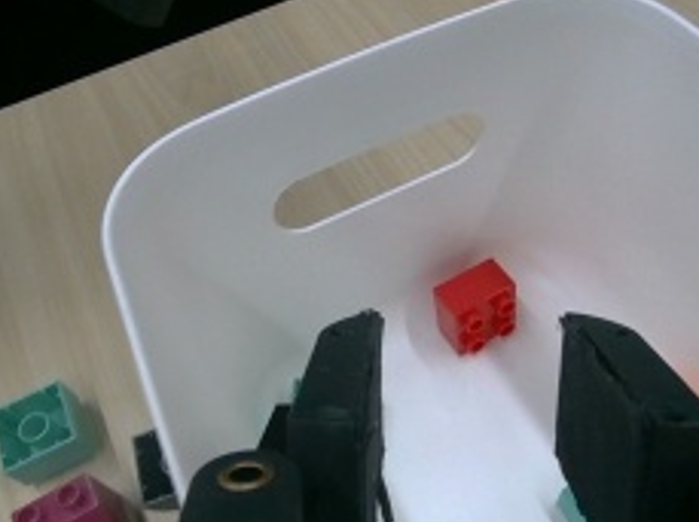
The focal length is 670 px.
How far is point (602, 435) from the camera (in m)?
0.083
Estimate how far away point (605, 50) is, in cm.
22.2
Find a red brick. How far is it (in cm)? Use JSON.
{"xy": [474, 306], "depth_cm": 28.4}
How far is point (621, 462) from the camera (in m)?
0.078
